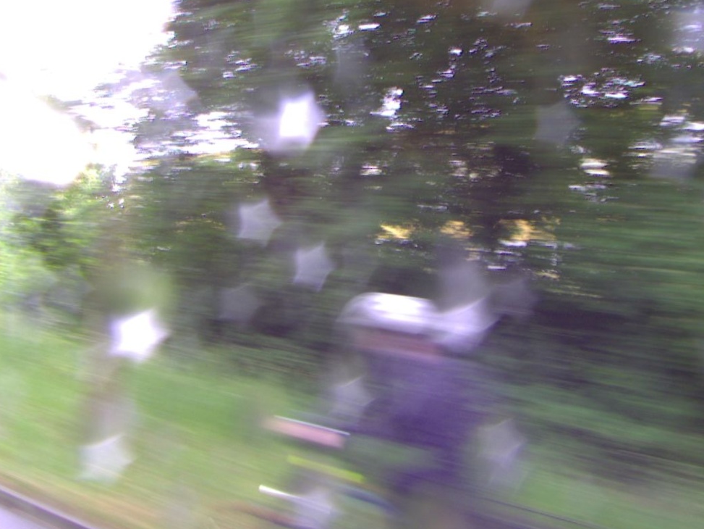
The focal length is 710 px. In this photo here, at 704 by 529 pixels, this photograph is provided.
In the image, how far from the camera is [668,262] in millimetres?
7460

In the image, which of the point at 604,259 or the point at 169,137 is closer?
the point at 604,259

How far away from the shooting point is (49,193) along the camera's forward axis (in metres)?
14.0

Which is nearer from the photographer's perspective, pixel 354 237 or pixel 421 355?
pixel 421 355

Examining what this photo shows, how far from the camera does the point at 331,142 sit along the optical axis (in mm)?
8280

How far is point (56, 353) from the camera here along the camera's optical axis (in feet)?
33.0

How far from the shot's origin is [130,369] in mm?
8520

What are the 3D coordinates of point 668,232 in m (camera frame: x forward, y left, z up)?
(7.65, -3.38, 0.32)

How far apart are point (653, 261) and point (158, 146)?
272 inches

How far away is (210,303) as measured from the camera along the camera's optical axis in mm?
11647

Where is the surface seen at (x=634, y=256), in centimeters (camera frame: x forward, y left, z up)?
(775, -307, 7)

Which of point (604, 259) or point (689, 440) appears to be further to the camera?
point (604, 259)

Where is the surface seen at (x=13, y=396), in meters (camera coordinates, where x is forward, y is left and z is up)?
(7.85, 3.74, -1.41)

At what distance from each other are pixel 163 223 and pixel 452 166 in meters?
4.24

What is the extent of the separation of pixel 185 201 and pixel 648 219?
6018 mm

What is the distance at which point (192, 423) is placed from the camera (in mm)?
7441

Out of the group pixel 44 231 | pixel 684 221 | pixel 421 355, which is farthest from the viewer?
pixel 44 231

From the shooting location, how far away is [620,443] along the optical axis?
723 centimetres

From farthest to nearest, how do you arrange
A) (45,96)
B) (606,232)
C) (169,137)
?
(45,96) → (169,137) → (606,232)

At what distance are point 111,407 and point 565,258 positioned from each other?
5268 millimetres

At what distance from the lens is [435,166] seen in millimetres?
9064

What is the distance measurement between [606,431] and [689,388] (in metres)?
1.06

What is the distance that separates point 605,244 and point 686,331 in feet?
4.06
